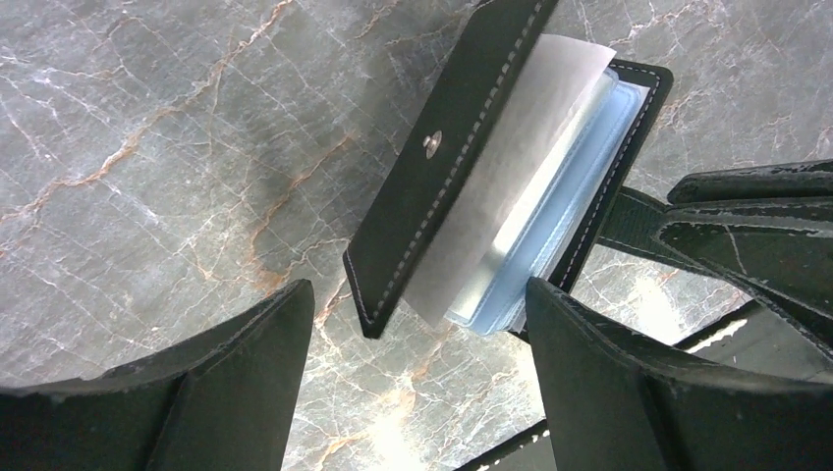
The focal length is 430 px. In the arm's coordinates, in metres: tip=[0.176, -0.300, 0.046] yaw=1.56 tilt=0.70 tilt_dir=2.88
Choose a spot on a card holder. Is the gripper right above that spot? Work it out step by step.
Card holder: pixel (417, 195)
Where the gripper would land: (417, 289)
Offset right in the picture: about -0.003 m
Offset up in the picture: about 0.035 m
Picture right, in the arm's axes = (cos(yaw), sin(yaw)) = (cos(1.56), sin(1.56)) = (0.011, 1.000)
Picture up, in the arm's axes = (-sin(yaw), cos(yaw)) = (-1.000, 0.011)
Move = offset right * picture right + offset up * picture up = -0.003 * (0.011, 1.000) + 0.035 * (-1.000, 0.011) = (-0.035, -0.003) m
New position = tip + move = (0.176, -0.300) + (-0.035, -0.003) = (0.141, -0.303) m
Length of the move = sqrt((-0.035)^2 + (-0.003)^2) = 0.035 m
Lined up (within 0.02 m)? 0.035 >= 0.02, so no
